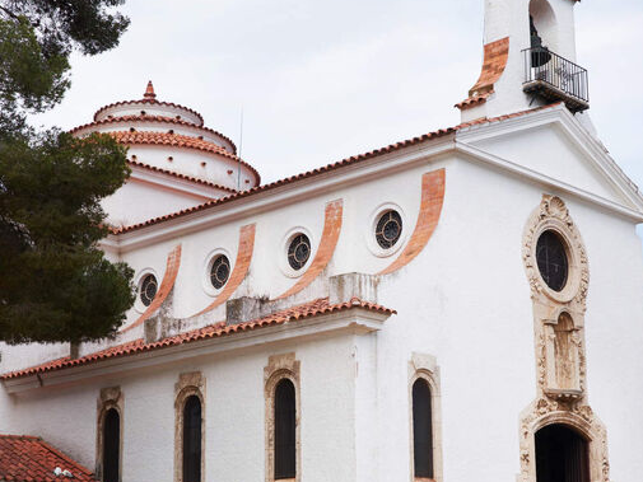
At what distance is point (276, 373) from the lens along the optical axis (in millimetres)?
18245

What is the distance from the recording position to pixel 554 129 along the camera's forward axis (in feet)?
70.2

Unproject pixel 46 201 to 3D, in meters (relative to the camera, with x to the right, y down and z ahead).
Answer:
(-3.24, -0.46, 13.69)

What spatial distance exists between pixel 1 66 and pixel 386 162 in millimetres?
8136

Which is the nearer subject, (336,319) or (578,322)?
(336,319)

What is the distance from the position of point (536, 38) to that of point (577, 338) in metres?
6.37

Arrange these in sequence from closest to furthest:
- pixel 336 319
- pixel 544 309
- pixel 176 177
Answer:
1. pixel 336 319
2. pixel 544 309
3. pixel 176 177

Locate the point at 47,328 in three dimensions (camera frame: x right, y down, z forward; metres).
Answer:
(-3.28, 1.06, 13.86)

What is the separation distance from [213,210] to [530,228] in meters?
6.31

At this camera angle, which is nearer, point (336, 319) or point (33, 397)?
point (336, 319)

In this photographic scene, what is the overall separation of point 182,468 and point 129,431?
1.64m

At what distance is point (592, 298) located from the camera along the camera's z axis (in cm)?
2120

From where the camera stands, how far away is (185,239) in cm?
2364

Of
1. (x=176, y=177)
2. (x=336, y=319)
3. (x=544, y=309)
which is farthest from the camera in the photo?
(x=176, y=177)

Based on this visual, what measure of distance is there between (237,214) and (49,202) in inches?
353

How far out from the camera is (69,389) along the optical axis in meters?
22.3

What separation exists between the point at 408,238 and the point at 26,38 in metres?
7.83

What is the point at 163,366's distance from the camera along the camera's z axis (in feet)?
66.5

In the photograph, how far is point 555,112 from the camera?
21162mm

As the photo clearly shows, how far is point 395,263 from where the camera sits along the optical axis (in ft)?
59.2

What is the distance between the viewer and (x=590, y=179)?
22039mm

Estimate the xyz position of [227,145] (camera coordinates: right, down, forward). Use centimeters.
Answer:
(-241, -244, 2972)
